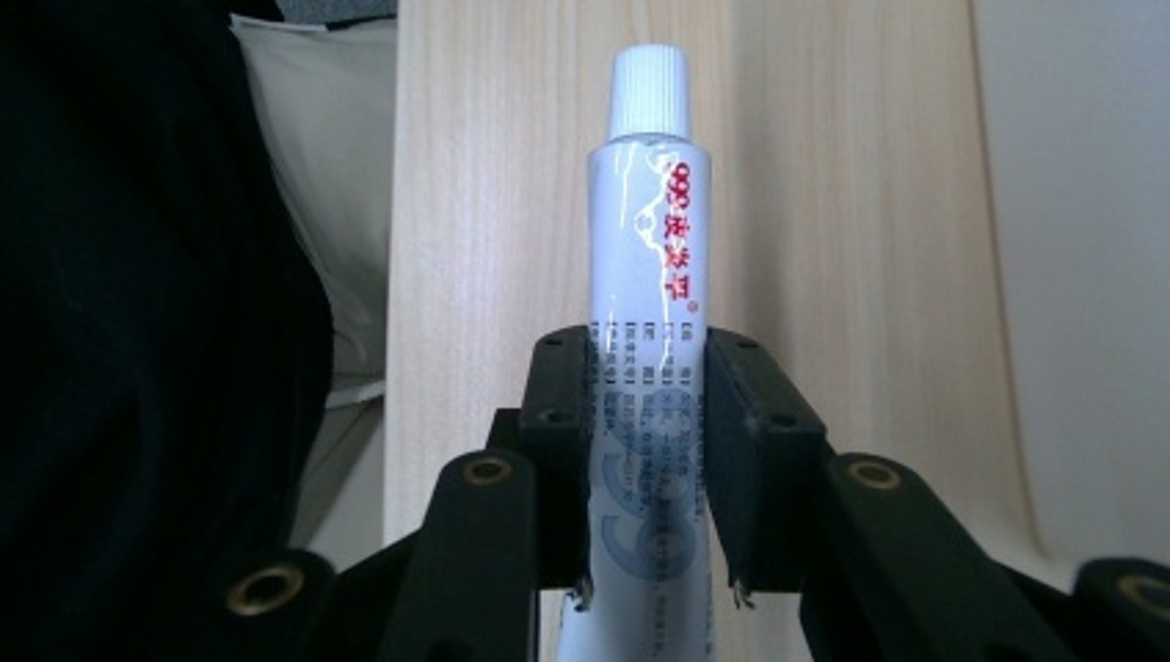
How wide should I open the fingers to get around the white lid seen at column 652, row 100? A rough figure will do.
14 mm.
